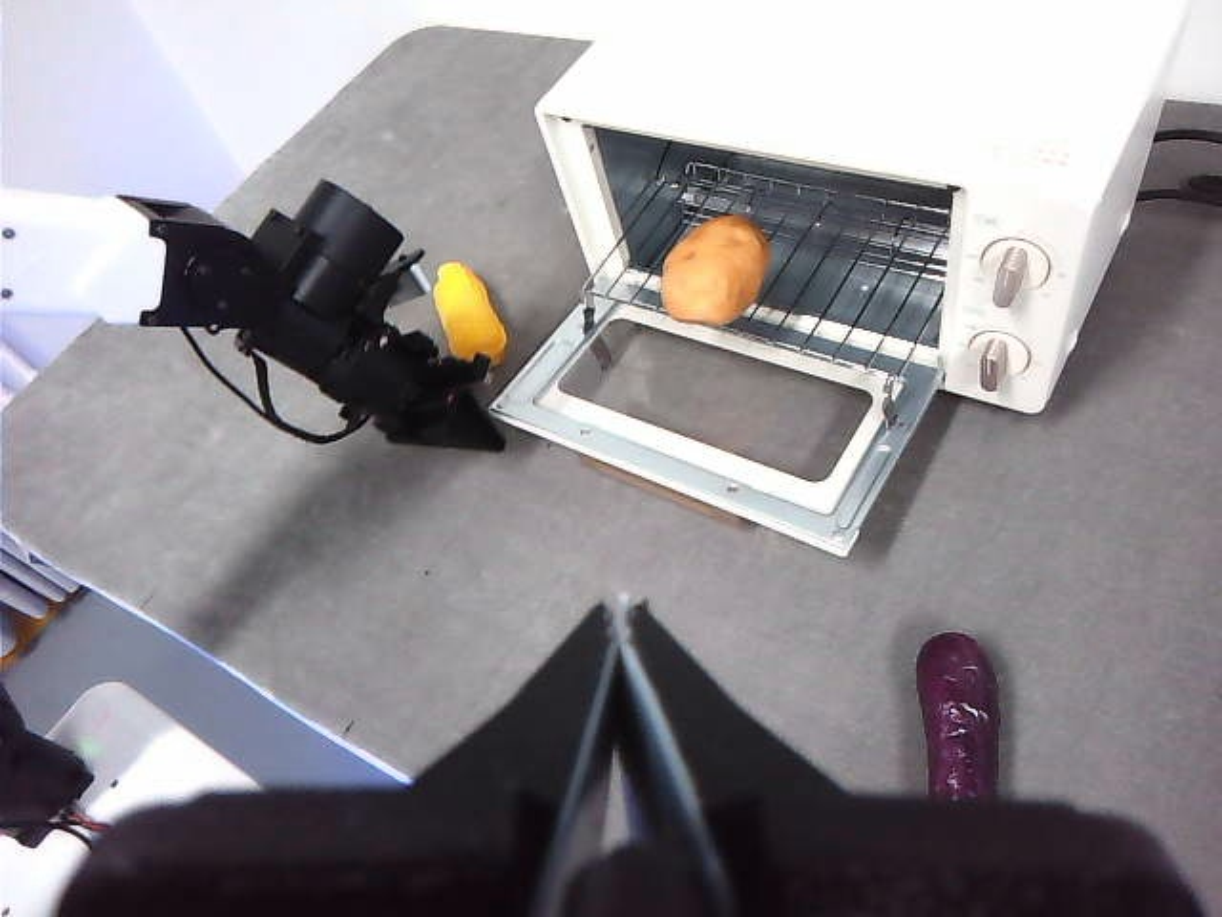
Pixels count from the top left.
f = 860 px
Prompt: Would pushing the long dark purple vegetable at <959, 736> to the right, as seen from the camera, move it toward the potato?
(1) yes
(2) no
Response: 2

Prompt: If the potato were pushed straight toward the long dark purple vegetable at <959, 736>, which way would it move from the camera's view, left or right?
(1) left
(2) right
Response: 2

Prompt: Leaving out the nearer of the long dark purple vegetable at <959, 736> and the yellow-orange ridged vegetable at <468, 314> to the camera, is the yellow-orange ridged vegetable at <468, 314> the one left?
(1) no
(2) yes
Response: 2

Prompt: If a depth map placed the long dark purple vegetable at <959, 736> at the distance where the yellow-orange ridged vegetable at <468, 314> really is, would the mapped distance for the long dark purple vegetable at <959, 736> be too low or too high?
(1) too high
(2) too low
Response: 1

